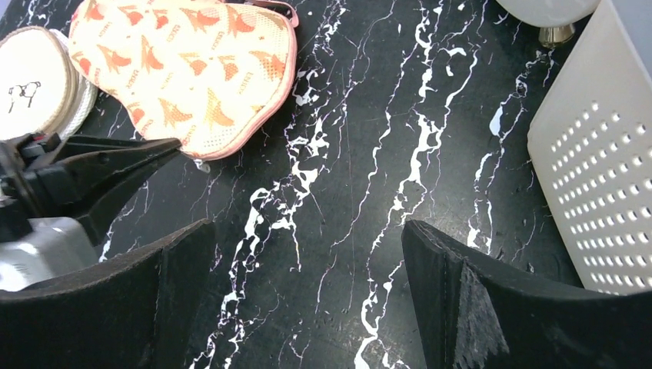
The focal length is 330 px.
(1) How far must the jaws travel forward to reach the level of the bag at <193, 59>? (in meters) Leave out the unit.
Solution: 0.218
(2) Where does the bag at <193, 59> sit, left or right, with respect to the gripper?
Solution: left
